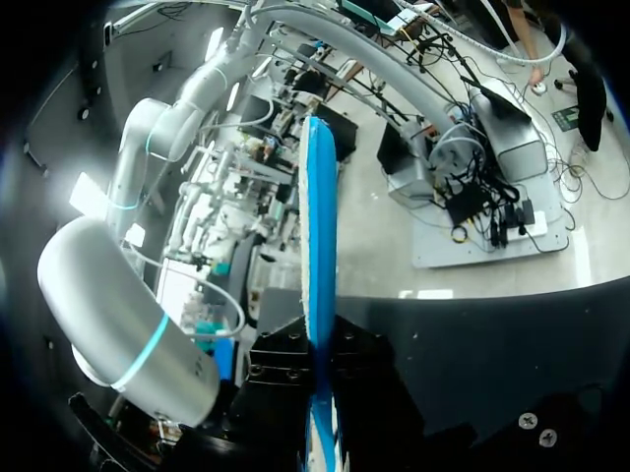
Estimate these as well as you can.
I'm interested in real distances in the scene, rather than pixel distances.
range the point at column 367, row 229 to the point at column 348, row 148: 1.00 m
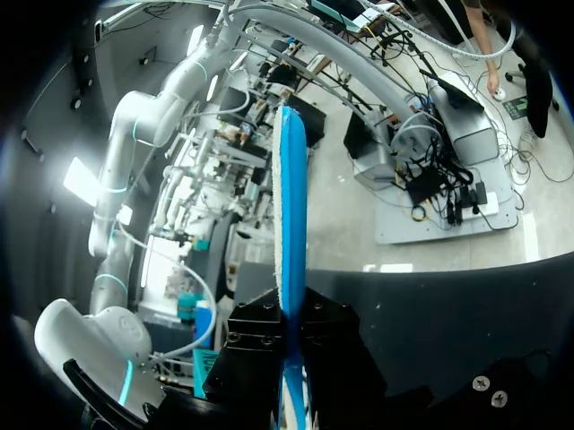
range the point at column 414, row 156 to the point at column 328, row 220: 0.89 m
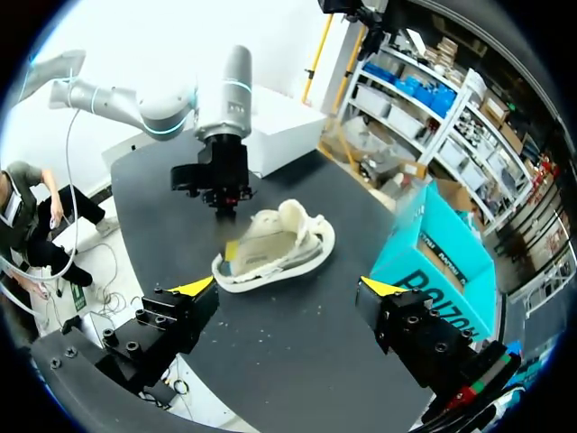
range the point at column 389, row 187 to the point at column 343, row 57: 1.57 m
